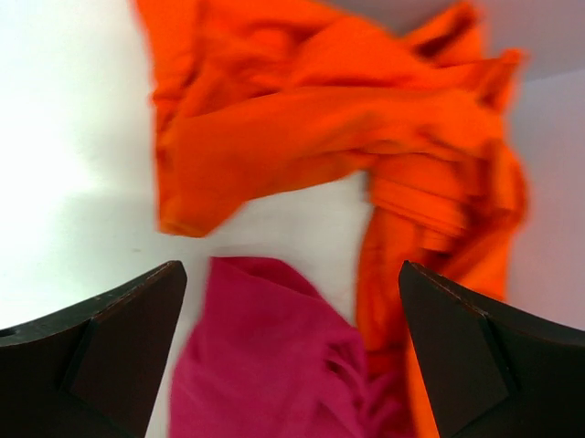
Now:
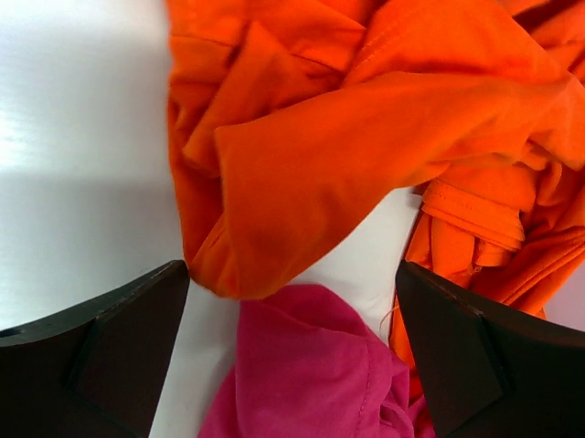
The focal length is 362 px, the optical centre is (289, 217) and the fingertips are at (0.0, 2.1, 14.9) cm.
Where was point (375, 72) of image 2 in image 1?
[292, 87]
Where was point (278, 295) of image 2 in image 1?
[239, 262]
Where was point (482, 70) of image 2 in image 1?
[380, 84]
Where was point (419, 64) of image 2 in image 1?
[327, 81]
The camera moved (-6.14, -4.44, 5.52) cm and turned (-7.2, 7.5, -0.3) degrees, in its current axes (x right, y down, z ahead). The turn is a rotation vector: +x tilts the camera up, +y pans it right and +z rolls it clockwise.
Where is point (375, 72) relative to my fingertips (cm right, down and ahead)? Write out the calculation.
Match in image 1: (292, 87)
Lens distortion: small
Corrected for the turn = (292, 87) rotated by (7.2, -7.5, 0.3) degrees = (244, 32)
Parallax in x = 244 - 375 = -131 px
Pixels from centre = 244 - 289 = -45 px
Depth = (focal length * move right - pixels from centre * move ahead) / parallax = (362 * (-6.14) - (-45) * 5.52) / (-131) = (-2222.68 - (-248.4)) / (-131) = -1974.28 / (-131) = 15.1 cm
Right of the camera = (x - centre x) * depth / focal length = (375 - 289) * 15.1 / 362 = 3.6 cm
Down from the camera = (y - centre y) * depth / focal length = (72 - 217) * 15.1 / 362 = -6.0 cm
From the fingertips = (right, down, depth) - fingertips = (3.6, -6.0, 15.1) - (0.0, 2.1, 14.9) = (3.6, -8.1, 0.2) cm
Between the fingers? no
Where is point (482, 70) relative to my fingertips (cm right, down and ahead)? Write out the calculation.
Match in image 1: (380, 84)
Lens distortion: small
Corrected for the turn = (380, 84) rotated by (7.2, -7.5, 0.3) degrees = (335, 34)
Parallax in x = 335 - 482 = -147 px
Pixels from centre = 335 - 289 = 46 px
Depth = (focal length * move right - pixels from centre * move ahead) / parallax = (362 * (-6.14) - 46 * 5.52) / (-147) = (-2222.68 - 253.92) / (-147) = -2476.6 / (-147) = 16.8 cm
Right of the camera ~ 9.1 cm
Down from the camera ~ -6.9 cm
From the fingertips = (right, down, depth) - fingertips = (9.1, -6.9, 16.8) - (0.0, 2.1, 14.9) = (9.1, -9.0, 1.9) cm
Between the fingers? no
